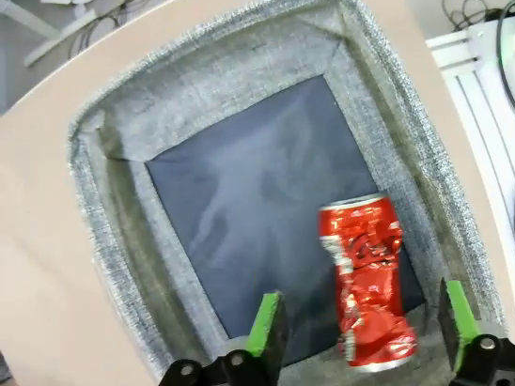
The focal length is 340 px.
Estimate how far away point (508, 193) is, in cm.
39.5
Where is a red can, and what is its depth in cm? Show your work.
Location: (366, 281)
Endpoints: (335, 291), (399, 278)
Span in pixels = √((399 − 335)² + (291 − 278)²) = 65 px
Actual span ≈ 4.4 cm
Distance from the camera = focal length × actual span ÷ span in pixels = 340 × 4.4 ÷ 65 = 23.0 cm
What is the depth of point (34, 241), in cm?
27.5
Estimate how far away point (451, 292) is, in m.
0.122
